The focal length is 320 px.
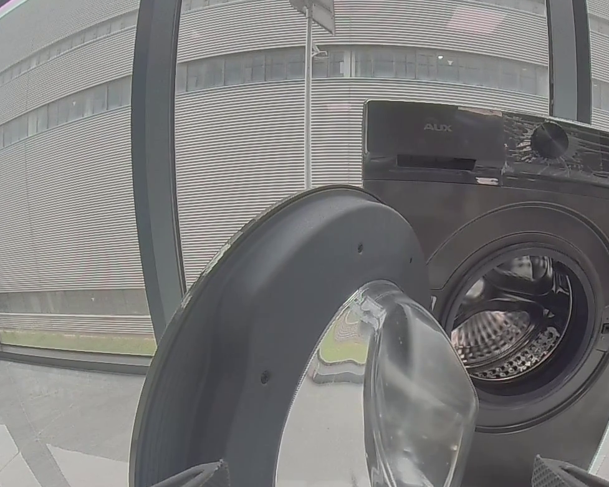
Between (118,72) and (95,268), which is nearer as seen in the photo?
(118,72)

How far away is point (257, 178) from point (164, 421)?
1107 mm

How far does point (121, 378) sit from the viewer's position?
4.346 feet

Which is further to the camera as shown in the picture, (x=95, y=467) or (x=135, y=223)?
(x=135, y=223)

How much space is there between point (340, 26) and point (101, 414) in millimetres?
1654

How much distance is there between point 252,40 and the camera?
1.137 metres

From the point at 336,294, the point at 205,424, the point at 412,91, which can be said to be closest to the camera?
the point at 205,424

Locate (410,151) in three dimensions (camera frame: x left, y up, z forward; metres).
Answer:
(-0.152, 0.140, 0.465)

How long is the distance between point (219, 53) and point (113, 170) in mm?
587

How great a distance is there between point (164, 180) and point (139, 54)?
18.18 inches

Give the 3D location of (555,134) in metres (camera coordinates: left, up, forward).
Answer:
(-0.389, 0.195, 0.420)

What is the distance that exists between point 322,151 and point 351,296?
955 millimetres

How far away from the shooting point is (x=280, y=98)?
3.769ft

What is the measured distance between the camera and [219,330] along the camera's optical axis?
0.171 meters

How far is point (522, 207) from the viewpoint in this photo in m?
0.452

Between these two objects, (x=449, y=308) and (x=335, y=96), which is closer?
(x=449, y=308)

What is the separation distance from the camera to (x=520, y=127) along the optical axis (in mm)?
434

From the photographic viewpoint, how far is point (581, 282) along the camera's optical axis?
1.473ft

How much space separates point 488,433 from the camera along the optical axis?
20.01 inches

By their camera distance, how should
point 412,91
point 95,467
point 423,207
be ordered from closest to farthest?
point 423,207
point 95,467
point 412,91

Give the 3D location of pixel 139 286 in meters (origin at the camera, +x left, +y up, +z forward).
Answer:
(0.690, -0.157, 1.307)

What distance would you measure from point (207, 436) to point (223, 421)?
0.039 ft

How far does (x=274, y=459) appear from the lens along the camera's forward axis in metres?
0.184
